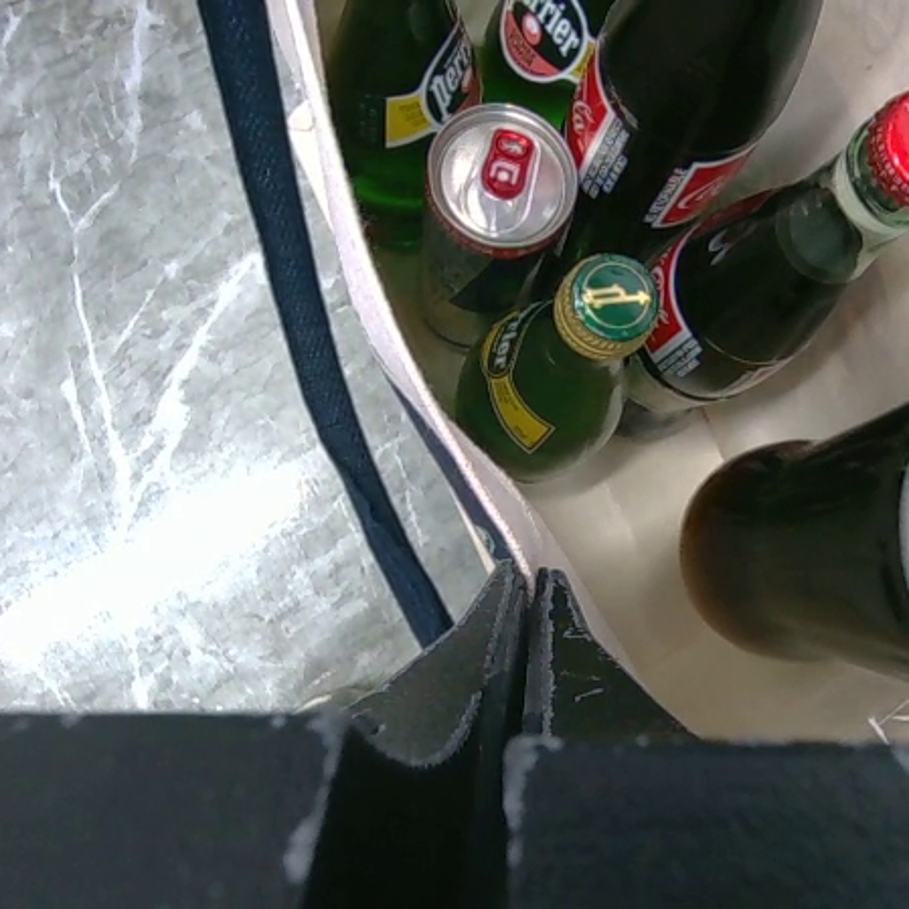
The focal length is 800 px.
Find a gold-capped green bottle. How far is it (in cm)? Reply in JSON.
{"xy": [541, 385], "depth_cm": 26.2}
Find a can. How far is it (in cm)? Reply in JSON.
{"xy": [501, 167], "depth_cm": 26.9}
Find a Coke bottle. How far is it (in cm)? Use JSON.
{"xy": [754, 282], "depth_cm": 23.6}
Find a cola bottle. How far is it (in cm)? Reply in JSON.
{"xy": [685, 81], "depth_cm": 22.1}
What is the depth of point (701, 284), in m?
0.255
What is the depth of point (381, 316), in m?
0.134
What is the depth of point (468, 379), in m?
0.310
